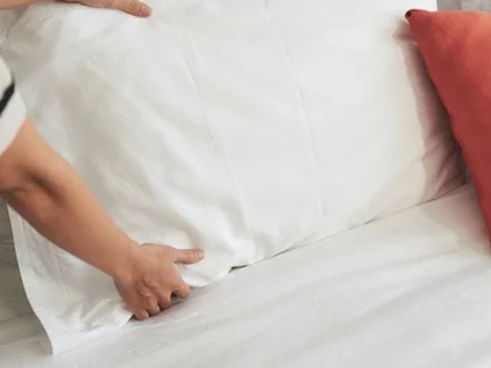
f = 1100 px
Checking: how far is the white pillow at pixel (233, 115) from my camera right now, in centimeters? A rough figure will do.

155

